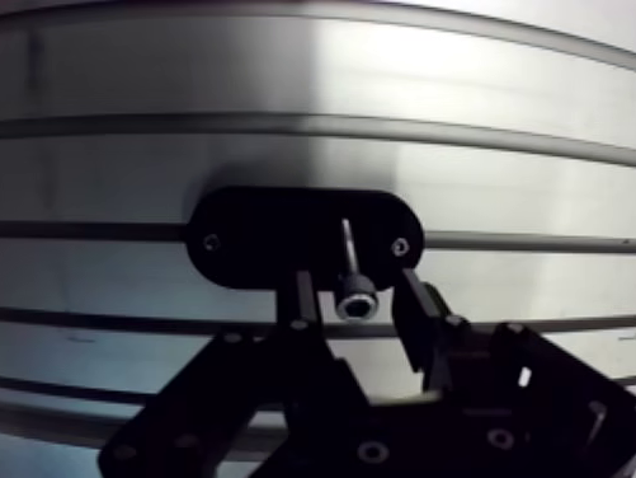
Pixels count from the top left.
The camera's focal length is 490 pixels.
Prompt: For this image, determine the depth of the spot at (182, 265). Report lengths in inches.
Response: Around 8.6 inches.

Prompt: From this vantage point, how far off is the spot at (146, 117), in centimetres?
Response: Depth: 19.6 centimetres.

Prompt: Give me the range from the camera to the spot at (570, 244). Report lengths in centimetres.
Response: About 24.0 centimetres from the camera.

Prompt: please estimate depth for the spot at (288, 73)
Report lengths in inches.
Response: Estimated at 7.5 inches.

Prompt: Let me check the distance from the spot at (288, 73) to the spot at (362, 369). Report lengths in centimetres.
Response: Around 15.2 centimetres.

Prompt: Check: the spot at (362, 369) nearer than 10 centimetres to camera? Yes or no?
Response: no

